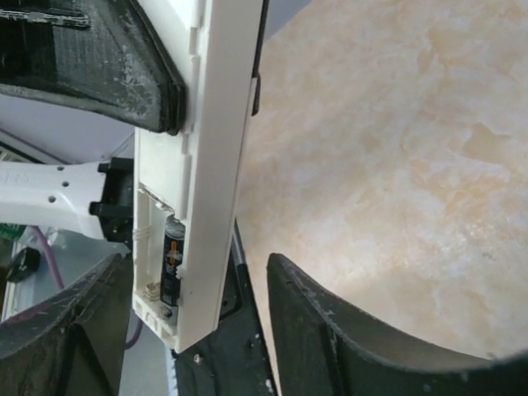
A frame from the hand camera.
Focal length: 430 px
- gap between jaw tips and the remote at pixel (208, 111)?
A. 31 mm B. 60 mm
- B
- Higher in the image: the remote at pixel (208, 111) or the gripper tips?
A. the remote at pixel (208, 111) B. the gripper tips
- A
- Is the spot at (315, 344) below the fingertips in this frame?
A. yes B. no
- A
